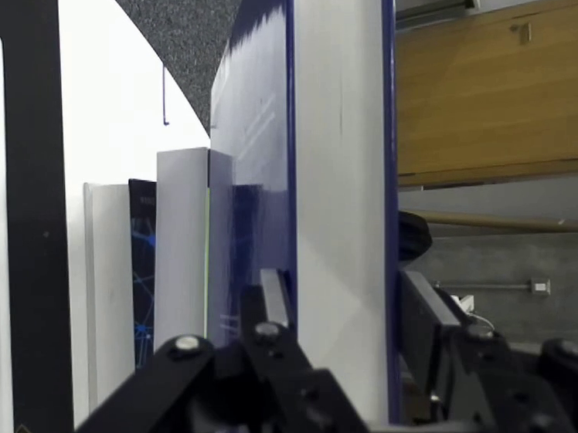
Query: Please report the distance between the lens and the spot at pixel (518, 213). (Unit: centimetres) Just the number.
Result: 344
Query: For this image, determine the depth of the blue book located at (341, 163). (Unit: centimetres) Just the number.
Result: 17
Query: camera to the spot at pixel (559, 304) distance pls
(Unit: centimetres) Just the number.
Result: 296
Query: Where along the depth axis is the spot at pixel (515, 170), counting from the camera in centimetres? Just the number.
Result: 346
